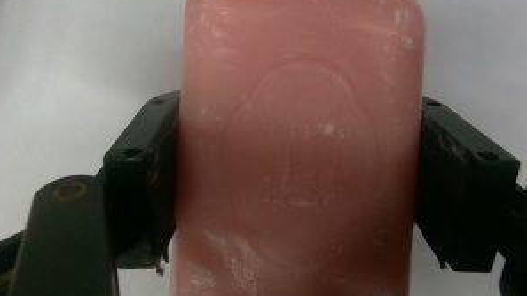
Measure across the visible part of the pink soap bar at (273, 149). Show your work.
Physical size: about 4.6 cm
Endpoints: (179, 144), (415, 157)
Size in pixels = sqrt((415 - 179)^2 + (157 - 144)^2) = 236 px
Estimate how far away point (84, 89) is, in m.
0.141
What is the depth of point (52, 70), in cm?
14.1
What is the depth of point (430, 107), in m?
0.093
